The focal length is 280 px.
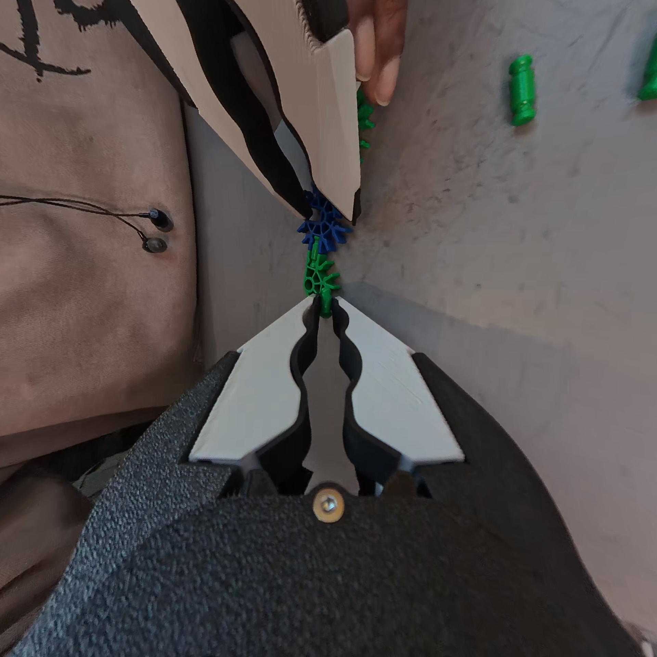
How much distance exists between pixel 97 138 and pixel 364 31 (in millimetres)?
201

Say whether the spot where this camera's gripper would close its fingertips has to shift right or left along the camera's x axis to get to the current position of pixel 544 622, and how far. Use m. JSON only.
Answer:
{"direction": "right", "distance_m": 0.031}

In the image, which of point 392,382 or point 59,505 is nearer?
point 392,382

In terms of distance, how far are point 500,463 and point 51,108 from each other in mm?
293

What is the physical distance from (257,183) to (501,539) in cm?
20.6

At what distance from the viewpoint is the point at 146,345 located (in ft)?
0.773

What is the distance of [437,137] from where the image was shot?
0.354 ft

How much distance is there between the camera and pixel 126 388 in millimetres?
232

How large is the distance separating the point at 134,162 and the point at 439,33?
0.693 feet

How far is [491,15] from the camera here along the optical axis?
91 millimetres

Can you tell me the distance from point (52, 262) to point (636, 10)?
0.297 m

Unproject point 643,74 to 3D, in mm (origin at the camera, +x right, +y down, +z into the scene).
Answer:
(84, -67, 73)

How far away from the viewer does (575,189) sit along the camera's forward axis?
86 mm

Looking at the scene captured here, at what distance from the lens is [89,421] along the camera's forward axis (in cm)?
23.1

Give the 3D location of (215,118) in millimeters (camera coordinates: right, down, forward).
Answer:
(-47, -88, 115)

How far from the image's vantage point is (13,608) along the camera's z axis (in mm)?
164

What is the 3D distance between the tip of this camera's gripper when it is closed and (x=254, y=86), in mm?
101

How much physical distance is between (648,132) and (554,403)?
8.3cm

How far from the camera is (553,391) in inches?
3.87

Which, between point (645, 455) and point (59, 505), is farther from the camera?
point (59, 505)

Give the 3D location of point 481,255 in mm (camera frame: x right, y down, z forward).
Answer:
(59, -28, 105)

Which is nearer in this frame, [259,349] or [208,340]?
[259,349]

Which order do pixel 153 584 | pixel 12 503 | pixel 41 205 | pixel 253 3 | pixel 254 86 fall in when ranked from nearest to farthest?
pixel 153 584 → pixel 253 3 → pixel 254 86 → pixel 41 205 → pixel 12 503

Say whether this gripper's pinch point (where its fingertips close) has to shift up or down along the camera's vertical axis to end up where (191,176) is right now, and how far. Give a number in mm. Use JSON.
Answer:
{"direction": "up", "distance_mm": 118}

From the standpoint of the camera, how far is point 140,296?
0.227 m

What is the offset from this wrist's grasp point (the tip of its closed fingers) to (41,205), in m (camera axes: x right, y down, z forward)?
(-0.190, -0.067, 0.029)

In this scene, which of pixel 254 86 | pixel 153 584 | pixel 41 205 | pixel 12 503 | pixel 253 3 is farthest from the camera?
pixel 12 503
